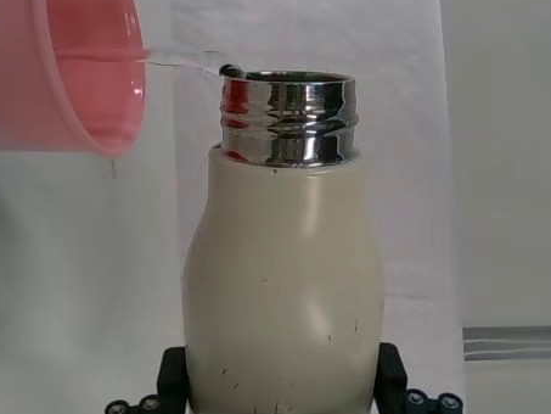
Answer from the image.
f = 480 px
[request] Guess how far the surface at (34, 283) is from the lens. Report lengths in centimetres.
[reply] 24.1 cm
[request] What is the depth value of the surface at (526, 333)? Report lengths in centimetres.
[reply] 77.7 cm
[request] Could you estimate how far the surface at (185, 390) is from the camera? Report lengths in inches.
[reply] 6.3 in
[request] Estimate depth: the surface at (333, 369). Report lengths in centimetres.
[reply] 14.2 cm
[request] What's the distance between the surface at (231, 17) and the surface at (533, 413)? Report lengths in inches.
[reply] 29.7 in
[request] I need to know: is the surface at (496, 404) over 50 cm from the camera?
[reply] yes
